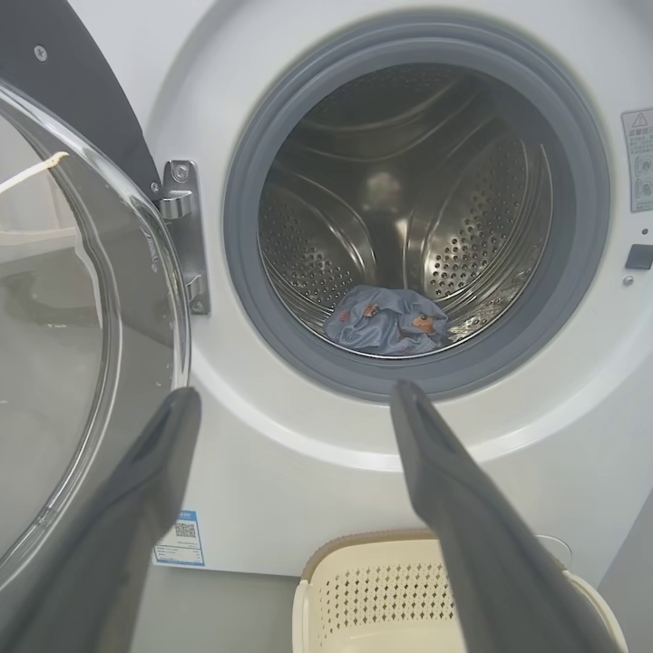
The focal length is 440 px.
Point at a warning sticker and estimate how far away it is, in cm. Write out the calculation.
Position in the image: (642, 158)
Edge pixels: (638, 110), (649, 211)
Span in pixels = sqrt((649 - 638)^2 + (211 - 110)^2) = 102 px
True span: about 8.0 cm
Depth = focal length * true span / span in pixels = 440 * 8.0 / 102 = 34.5 cm
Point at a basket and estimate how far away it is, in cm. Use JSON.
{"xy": [361, 590], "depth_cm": 49.2}
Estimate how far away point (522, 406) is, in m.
0.441
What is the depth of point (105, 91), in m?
0.267
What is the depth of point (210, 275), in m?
0.406
